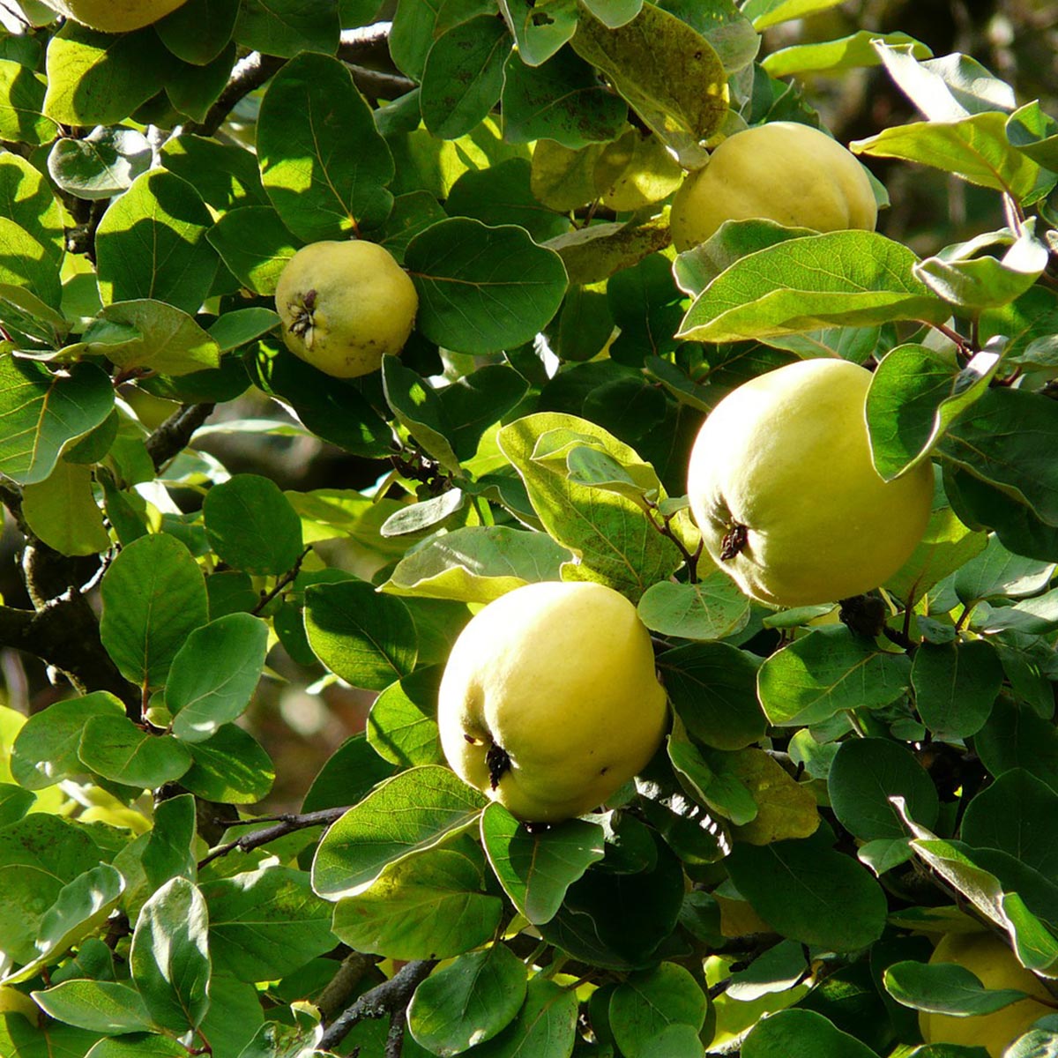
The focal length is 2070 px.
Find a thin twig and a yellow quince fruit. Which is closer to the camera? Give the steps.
Thin twig: pixel (274, 831), depth: about 82.7 cm
Yellow quince fruit: pixel (803, 488), depth: about 65.2 cm
Compare the depths: 65.2 < 82.7
Closer: yellow quince fruit
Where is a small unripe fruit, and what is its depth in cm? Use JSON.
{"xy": [345, 306], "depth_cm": 84.1}
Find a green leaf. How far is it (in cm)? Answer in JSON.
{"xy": [813, 289], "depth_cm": 66.7}
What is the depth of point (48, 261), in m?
0.848
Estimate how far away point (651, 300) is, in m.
0.915
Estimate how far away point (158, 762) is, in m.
0.818
